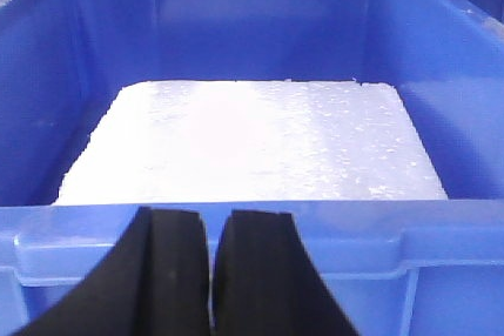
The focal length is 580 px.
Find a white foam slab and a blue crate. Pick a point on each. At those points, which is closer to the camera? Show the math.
White foam slab: pixel (250, 142), depth ~ 42.0 cm
Blue crate: pixel (350, 234), depth ~ 17.6 cm
Compare the depths: 17.6 < 42.0
Answer: blue crate
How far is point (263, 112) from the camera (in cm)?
46.4
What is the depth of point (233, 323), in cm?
8.2
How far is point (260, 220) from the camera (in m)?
0.112
